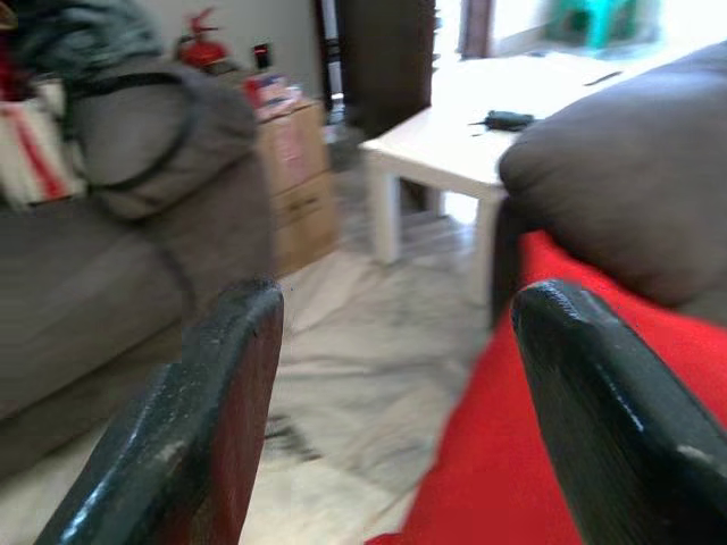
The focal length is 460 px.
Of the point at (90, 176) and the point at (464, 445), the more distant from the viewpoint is the point at (90, 176).
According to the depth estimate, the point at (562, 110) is 602 millimeters from the camera.
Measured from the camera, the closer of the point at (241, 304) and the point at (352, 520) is the point at (241, 304).
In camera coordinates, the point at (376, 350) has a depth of 1029 millimeters.
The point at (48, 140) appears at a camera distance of 731 millimeters.
